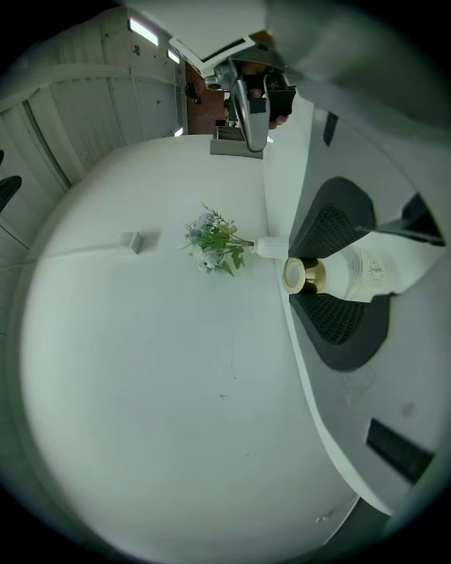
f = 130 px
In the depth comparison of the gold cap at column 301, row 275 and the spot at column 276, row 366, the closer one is the gold cap at column 301, row 275.
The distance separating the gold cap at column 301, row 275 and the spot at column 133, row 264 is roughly 0.530 meters.
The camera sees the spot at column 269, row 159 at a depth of 0.440 meters.
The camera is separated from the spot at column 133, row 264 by 0.436 meters.
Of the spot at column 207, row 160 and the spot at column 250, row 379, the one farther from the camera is the spot at column 207, row 160.
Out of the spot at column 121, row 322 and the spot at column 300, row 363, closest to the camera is the spot at column 300, row 363.
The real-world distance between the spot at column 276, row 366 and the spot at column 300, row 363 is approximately 0.074 meters.
